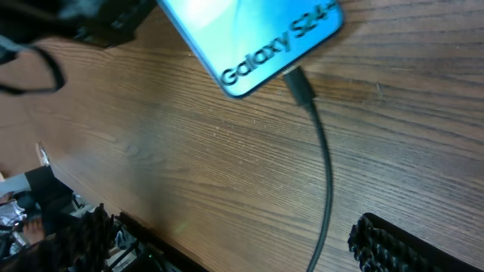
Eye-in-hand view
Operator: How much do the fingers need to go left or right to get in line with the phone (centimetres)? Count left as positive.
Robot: -0.5
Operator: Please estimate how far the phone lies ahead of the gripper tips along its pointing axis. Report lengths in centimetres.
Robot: 6.7
